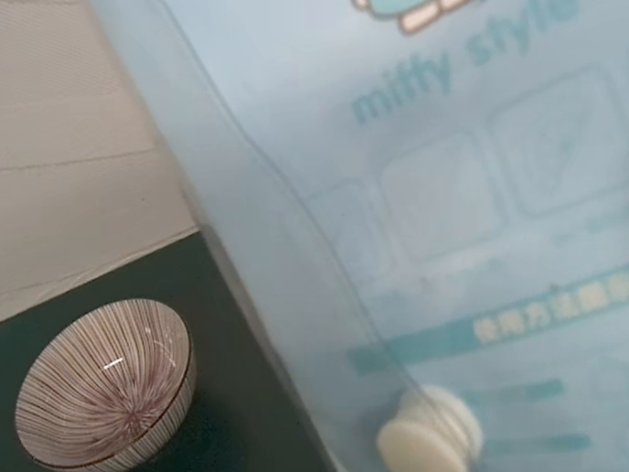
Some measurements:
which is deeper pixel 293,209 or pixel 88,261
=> pixel 88,261
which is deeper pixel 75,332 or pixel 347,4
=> pixel 75,332
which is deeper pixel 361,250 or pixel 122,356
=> pixel 122,356
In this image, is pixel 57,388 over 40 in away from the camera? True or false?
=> false
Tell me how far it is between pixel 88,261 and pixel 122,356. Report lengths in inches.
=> 5.0 in
